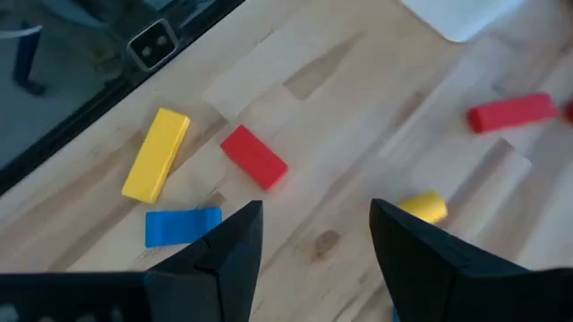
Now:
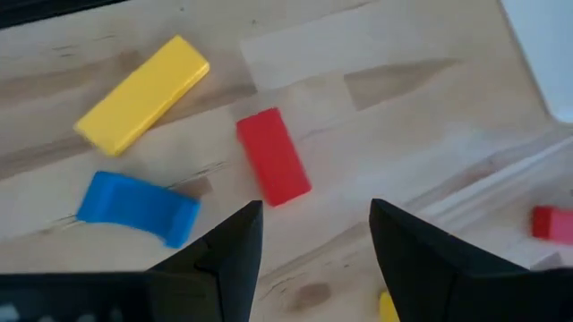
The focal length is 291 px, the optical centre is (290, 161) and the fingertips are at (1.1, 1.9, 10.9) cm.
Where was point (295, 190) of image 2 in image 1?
[277, 173]
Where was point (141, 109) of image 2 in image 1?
[157, 165]
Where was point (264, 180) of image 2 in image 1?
[254, 175]
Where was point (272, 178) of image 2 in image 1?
[259, 172]
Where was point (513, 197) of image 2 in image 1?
[447, 110]
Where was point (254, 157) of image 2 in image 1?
[242, 164]
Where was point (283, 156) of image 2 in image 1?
[259, 154]
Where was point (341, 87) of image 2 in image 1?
[283, 91]
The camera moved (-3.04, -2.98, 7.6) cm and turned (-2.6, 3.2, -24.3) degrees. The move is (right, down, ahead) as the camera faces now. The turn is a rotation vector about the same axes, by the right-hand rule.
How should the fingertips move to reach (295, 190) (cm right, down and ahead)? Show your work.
Match in image 1: (277, 173)
Lens distortion: small
Without the rotation = (277, 173) rotated by (2.6, -3.2, 24.3) degrees = (260, 150)
Disparity in y = 150 - 190 = -40 px
Pixels from centre = 150 - 161 = -11 px
Depth = (focal length * move down - pixels from centre * move ahead) / disparity = (291 * (-2.98) - (-11) * 7.6) / (-40) = (-867.18 - (-83.6)) / (-40) = -783.58 / (-40) = 19.6 cm
Right of the camera = (x - centre x) * depth / focal length = (295 - 290) * 19.6 / 291 = 0.3 cm
Down from the camera = (y - centre y) * depth / focal length = (190 - 161) * 19.6 / 291 = 2.0 cm
From the fingertips = (right, down, depth) - fingertips = (0.3, 2.0, 19.6) - (1.1, 1.9, 10.9) = (-0.8, 0.1, 8.7) cm
Between the fingers? no
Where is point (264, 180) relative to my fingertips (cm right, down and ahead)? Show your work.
Match in image 1: (254, 175)
Lens distortion: small
Without the rotation = (254, 175) rotated by (2.6, -3.2, 24.3) degrees = (238, 143)
Disparity in y = 143 - 180 = -37 px
Pixels from centre = 143 - 161 = -18 px
Depth = (focal length * move down - pixels from centre * move ahead) / disparity = (291 * (-2.98) - (-18) * 7.6) / (-37) = (-867.18 - (-136.8)) / (-37) = -730.38 / (-37) = 19.7 cm
Right of the camera = (x - centre x) * depth / focal length = (264 - 290) * 19.7 / 291 = -1.8 cm
Down from the camera = (y - centre y) * depth / focal length = (180 - 161) * 19.7 / 291 = 1.3 cm
From the fingertips = (right, down, depth) - fingertips = (-1.8, 1.3, 19.7) - (1.1, 1.9, 10.9) = (-2.9, -0.6, 8.8) cm
Between the fingers? no
